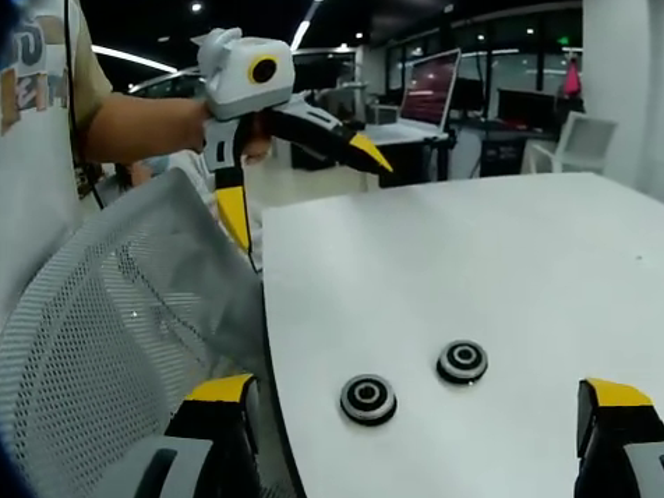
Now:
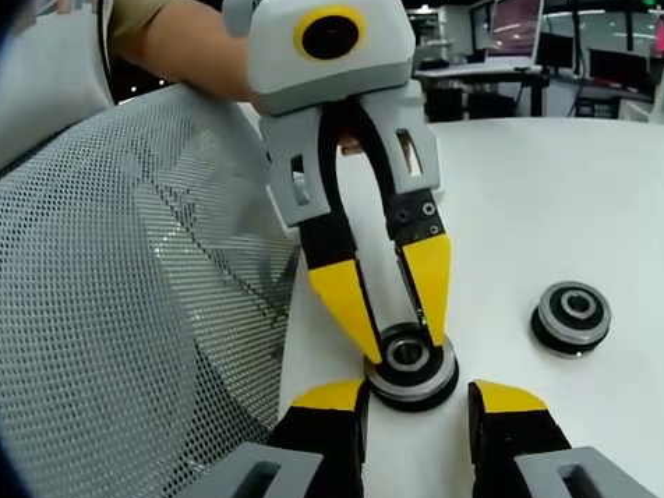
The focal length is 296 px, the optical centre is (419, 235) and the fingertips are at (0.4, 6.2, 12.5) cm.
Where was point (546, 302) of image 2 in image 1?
[444, 354]
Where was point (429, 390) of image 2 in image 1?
[380, 413]
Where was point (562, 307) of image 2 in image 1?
[454, 357]
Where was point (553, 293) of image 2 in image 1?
[448, 349]
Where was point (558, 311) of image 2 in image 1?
[452, 359]
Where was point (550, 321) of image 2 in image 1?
[446, 365]
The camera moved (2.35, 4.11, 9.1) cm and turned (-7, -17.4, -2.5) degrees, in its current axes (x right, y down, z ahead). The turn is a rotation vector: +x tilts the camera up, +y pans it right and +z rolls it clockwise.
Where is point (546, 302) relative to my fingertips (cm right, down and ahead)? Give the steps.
Match in image 1: (444, 354)
Lens distortion: too large to triangulate
Depth by eye ≈ 14.1 cm
Right of the camera ≈ 6.6 cm
Down from the camera ≈ 3.5 cm
From the fingertips = (right, down, depth) - fingertips = (6.6, 3.5, 14.1) - (0.4, 6.2, 12.5) = (6.2, -2.7, 1.6) cm
Between the fingers? no
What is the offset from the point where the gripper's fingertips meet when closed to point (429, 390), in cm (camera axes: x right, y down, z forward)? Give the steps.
Match in image 1: (380, 413)
Lens distortion: too large to triangulate
Depth by eye ≈ 11.0 cm
Right of the camera ≈ 0.4 cm
Down from the camera ≈ 6.4 cm
From the fingertips = (right, down, depth) - fingertips = (0.4, 6.4, 11.0) - (0.4, 6.2, 12.5) = (0.0, 0.2, -1.5) cm
Between the fingers? yes
